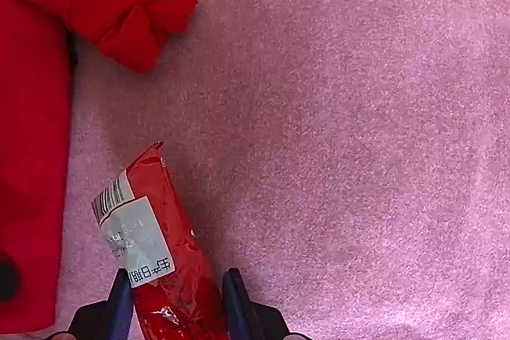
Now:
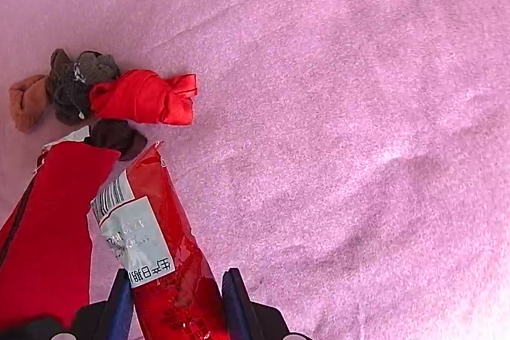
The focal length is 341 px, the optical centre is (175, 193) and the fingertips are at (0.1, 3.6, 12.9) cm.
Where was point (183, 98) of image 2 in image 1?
[157, 24]
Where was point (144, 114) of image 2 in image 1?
[82, 19]
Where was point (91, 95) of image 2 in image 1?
out of view
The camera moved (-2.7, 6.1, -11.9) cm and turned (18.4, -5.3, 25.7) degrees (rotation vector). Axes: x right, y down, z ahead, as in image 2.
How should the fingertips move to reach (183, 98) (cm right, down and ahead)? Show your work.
In image 1: (157, 24)
Lens distortion: large, but it has little effect on this depth
With the camera's turn undone = (157, 24) rotated by (-18.4, 5.3, -25.7) degrees = (146, 158)
Parallax in y = 158 - 98 = 60 px
Pixels from centre = 158 - 193 = -35 px
Depth = (focal length * move down - pixels from centre * move ahead) / parallax = (341 * 6.1 - (-35) * (-11.9)) / 60 = (2080.1 - 416.5) / 60 = 1663.6 / 60 = 27.7 cm
Right of the camera ≈ 0.7 cm
Down from the camera ≈ -7.9 cm
Offset = (right, down, depth) - fingertips = (0.7, -7.9, 27.7) - (0.1, 3.6, 12.9) = (0.6, -11.5, 14.8) cm
Between the fingers? no
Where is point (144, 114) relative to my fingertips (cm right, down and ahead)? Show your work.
In image 1: (82, 19)
Lens distortion: large, but it has little effect on this depth
With the camera's turn undone = (82, 19) rotated by (-18.4, 5.3, -25.7) degrees = (84, 184)
Parallax in y = 184 - 114 = 70 px
Pixels from centre = 184 - 193 = -9 px
Depth = (focal length * move down - pixels from centre * move ahead) / parallax = (341 * 6.1 - (-9) * (-11.9)) / 70 = (2080.1 - 107.1) / 70 = 1973 / 70 = 28.2 cm
Right of the camera = (x - centre x) * depth / focal length = (144 - 175) * 28.2 / 341 = -2.6 cm
Down from the camera = (y - centre y) * depth / focal length = (114 - 193) * 28.2 / 341 = -6.5 cm
Offset = (right, down, depth) - fingertips = (-2.6, -6.5, 28.2) - (0.1, 3.6, 12.9) = (-2.7, -10.1, 15.3) cm
Between the fingers? no
